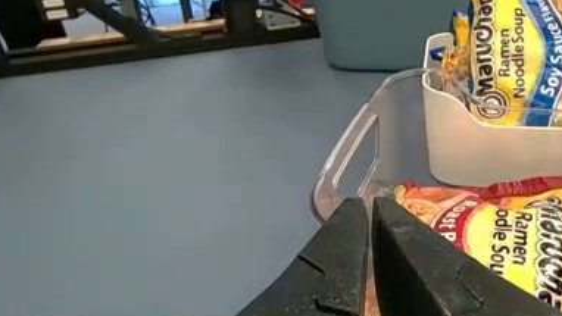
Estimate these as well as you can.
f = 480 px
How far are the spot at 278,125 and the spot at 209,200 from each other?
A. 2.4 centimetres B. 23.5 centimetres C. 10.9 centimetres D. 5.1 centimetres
C

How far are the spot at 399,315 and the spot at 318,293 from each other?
2.2 centimetres

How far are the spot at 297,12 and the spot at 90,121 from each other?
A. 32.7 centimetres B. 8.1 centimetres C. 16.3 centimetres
A

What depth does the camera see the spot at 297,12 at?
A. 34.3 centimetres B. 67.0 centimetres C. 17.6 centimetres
B

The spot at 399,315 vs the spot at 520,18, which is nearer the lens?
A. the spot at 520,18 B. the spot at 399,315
B

